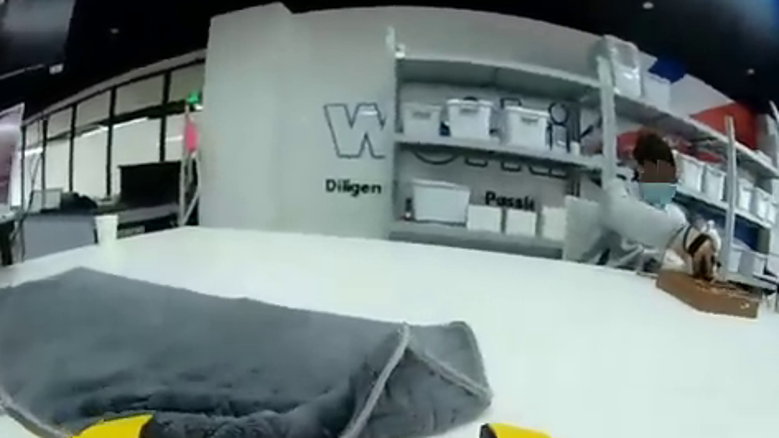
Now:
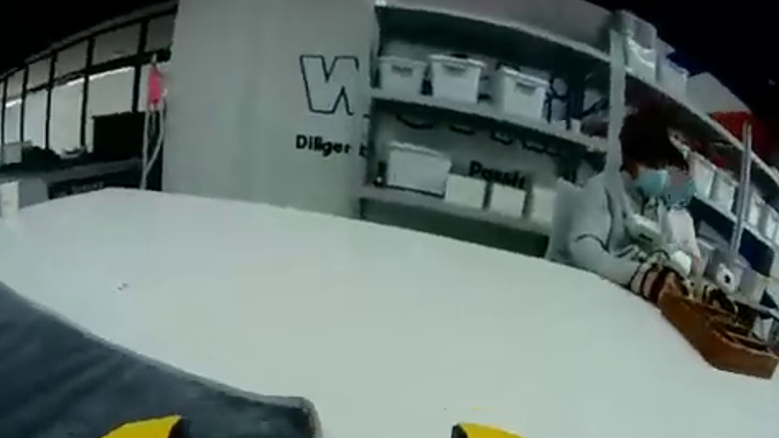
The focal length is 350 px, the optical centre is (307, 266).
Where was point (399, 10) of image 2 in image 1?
[415, 61]
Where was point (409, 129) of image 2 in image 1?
[428, 166]
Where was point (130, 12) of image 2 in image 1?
[151, 64]
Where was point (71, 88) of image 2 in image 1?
[94, 137]
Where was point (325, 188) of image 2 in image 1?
[357, 226]
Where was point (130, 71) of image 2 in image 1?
[156, 122]
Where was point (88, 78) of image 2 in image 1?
[112, 128]
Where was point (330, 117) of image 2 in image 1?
[356, 161]
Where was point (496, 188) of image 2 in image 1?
[510, 213]
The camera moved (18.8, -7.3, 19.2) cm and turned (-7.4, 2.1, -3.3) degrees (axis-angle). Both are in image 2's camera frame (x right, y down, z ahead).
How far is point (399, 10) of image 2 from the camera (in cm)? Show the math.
Match in image 1: (415, 61)
Lens distortion: too large to triangulate
Depth: about 153.6 cm
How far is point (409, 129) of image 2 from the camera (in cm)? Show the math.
Match in image 1: (428, 166)
Lens distortion: too large to triangulate
Depth: about 225.8 cm
